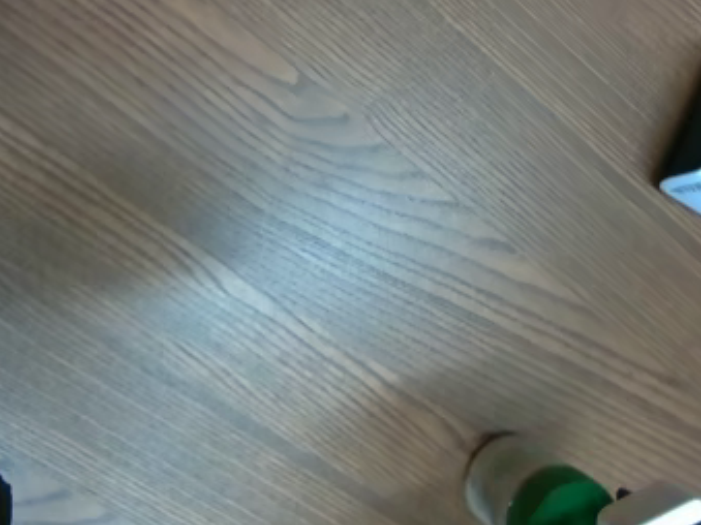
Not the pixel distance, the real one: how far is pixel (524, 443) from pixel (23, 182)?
About 0.360 m.
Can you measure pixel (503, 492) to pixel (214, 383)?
Roughly 0.196 m in a straight line.
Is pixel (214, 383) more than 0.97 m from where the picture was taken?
No.
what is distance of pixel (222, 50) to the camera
I'd estimate 0.401 m.
